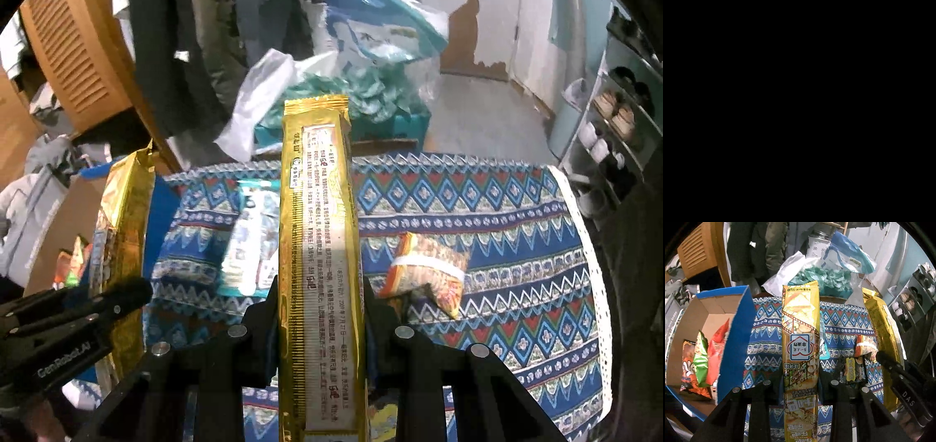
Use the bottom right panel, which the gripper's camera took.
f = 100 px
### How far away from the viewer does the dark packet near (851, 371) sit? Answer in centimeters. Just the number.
24.0

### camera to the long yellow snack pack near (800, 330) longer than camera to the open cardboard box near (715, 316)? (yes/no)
No.

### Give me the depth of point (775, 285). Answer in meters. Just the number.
0.416

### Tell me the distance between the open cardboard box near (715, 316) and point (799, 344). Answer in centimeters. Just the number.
36.2

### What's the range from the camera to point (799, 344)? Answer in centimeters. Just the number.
9.4

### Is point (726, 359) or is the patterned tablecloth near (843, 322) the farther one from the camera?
patterned tablecloth near (843, 322)

